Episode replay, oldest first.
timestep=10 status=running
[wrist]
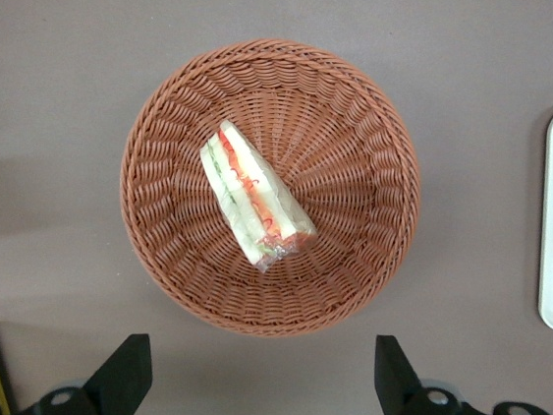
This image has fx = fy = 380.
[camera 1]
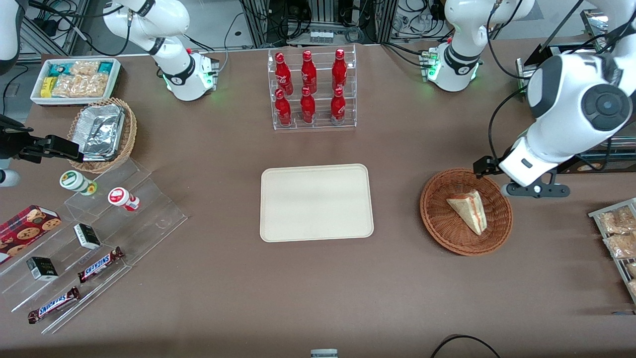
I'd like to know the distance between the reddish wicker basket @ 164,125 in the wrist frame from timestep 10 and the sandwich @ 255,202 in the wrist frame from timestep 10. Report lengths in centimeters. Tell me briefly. Roughly 13.3 cm.
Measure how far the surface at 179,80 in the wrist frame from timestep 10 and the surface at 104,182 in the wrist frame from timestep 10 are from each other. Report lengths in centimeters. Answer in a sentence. It comes to 16.0 cm.
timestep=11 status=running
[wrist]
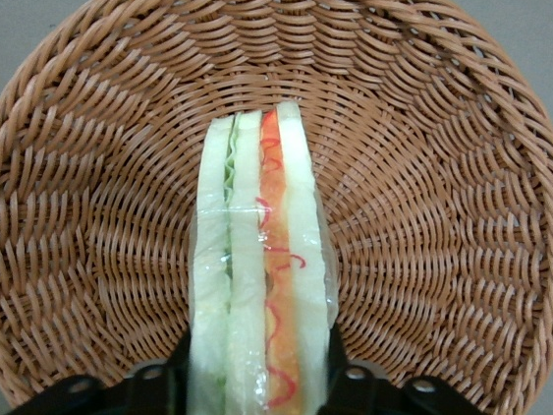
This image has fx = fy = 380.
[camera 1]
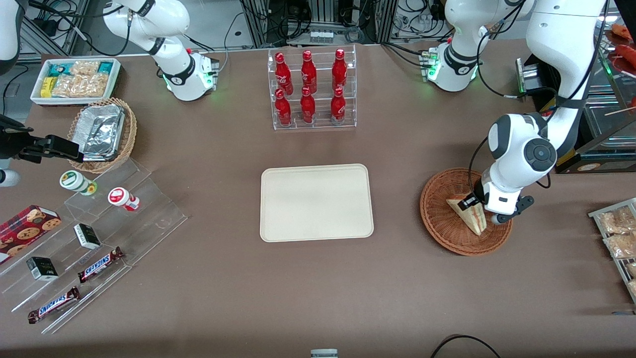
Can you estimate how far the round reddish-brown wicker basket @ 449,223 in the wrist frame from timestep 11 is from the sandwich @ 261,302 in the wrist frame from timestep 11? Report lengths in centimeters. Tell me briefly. Somewhere around 13.8 cm.
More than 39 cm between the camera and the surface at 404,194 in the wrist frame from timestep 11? Nope
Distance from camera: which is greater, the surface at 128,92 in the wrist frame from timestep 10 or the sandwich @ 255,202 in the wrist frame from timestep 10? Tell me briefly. the surface at 128,92 in the wrist frame from timestep 10
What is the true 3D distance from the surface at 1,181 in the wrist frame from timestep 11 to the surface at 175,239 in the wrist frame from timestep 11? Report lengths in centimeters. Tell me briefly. ~8.5 cm
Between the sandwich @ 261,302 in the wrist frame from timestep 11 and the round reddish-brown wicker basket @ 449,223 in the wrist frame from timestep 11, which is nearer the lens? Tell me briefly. Going with the sandwich.
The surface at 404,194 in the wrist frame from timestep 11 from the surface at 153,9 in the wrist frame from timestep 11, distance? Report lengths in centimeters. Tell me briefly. 15.3 cm
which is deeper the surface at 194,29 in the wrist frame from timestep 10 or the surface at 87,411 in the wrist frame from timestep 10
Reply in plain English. The surface at 194,29 in the wrist frame from timestep 10, I'd say.
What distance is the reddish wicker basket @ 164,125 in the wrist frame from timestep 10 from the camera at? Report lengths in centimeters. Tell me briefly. Somewhere near 37.9 cm.
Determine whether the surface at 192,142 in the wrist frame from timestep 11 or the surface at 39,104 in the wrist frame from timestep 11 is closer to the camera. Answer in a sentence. The surface at 39,104 in the wrist frame from timestep 11 is the nearer one.
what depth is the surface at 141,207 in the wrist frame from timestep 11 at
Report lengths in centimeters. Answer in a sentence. I'd estimate 21.9 cm.
